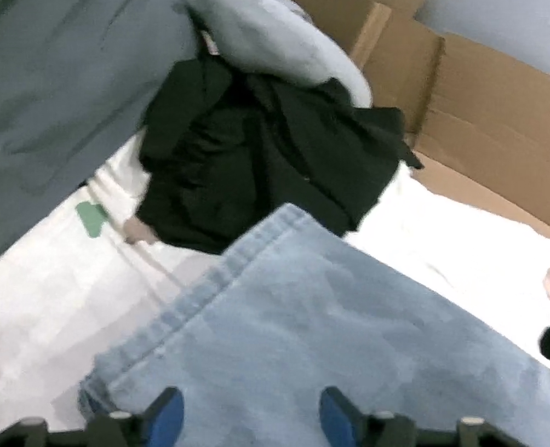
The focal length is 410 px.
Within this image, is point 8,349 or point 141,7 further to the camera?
point 141,7

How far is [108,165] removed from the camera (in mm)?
392

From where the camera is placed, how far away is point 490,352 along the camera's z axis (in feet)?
0.848

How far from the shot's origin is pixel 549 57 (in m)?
0.468

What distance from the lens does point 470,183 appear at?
23.15 inches

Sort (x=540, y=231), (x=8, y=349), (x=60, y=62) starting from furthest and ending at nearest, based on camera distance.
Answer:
(x=540, y=231), (x=60, y=62), (x=8, y=349)

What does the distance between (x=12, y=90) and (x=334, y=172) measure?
12.09 inches

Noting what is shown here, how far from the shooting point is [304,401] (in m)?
0.219

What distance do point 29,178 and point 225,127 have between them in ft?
0.642

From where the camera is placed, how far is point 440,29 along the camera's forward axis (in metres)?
0.552

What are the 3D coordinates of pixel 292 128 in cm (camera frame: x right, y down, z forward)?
(1.7, -9.1, 38.3)

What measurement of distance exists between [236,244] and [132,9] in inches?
11.42

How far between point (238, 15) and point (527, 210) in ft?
1.634

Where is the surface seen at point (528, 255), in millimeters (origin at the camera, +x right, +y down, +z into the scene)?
(306, 26, 423)

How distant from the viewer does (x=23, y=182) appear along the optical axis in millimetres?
327

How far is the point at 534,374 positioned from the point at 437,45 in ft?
1.602

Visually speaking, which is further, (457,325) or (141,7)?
(141,7)

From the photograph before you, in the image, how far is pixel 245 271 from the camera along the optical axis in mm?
254

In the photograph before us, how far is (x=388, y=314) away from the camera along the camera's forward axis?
0.896 feet

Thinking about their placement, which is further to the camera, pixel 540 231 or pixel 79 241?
pixel 540 231

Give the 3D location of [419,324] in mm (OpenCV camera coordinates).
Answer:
(103, 68, 271)

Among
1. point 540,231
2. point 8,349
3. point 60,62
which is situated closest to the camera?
point 8,349

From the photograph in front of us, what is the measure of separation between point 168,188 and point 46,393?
21.4 cm
